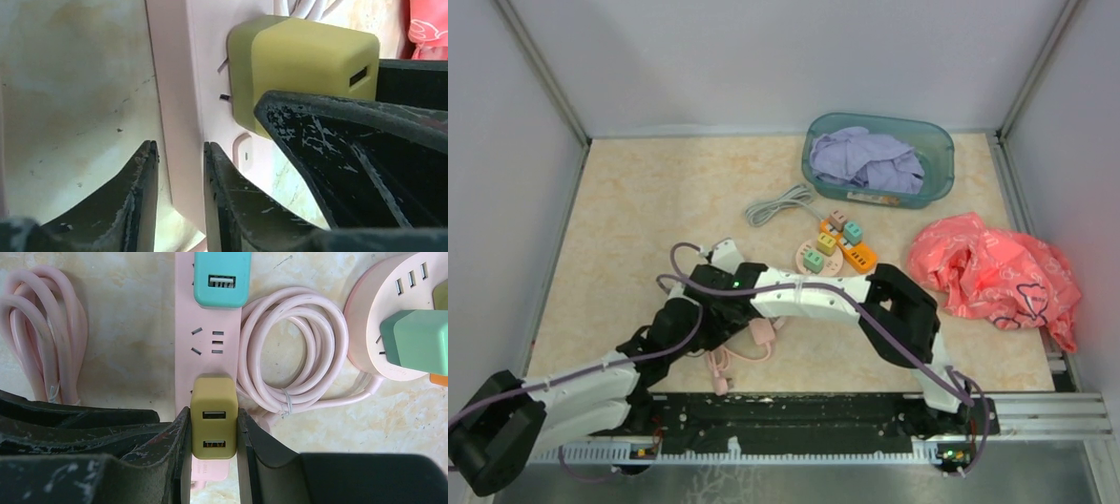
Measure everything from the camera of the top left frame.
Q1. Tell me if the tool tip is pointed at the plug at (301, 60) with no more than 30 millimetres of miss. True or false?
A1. false

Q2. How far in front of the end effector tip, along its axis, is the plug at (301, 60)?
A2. about 7 millimetres

